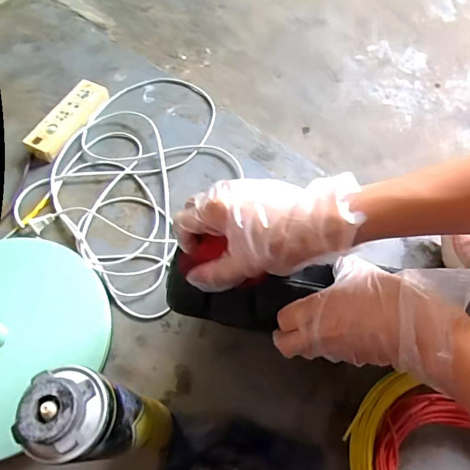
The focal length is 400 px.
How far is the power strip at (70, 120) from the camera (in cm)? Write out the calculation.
Opposite edges: (99, 84), (34, 155)
True size ≈ 18.4 cm
Size in the image = √((99 - 34)² + (155 - 84)²) = 96 px
Distance = focal length · true size / size in the image = 400 · 18.4 / 96 = 76.7 cm
